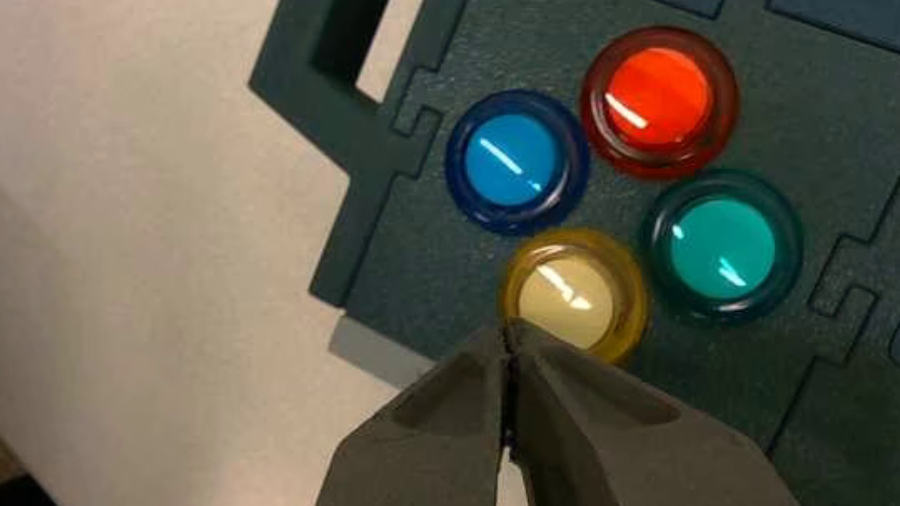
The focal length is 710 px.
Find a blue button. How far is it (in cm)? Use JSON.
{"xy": [513, 154], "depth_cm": 15.3}
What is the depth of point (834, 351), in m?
0.14
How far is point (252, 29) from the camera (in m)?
0.28
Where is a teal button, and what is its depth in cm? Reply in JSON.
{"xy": [720, 231], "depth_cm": 14.1}
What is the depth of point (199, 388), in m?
0.28
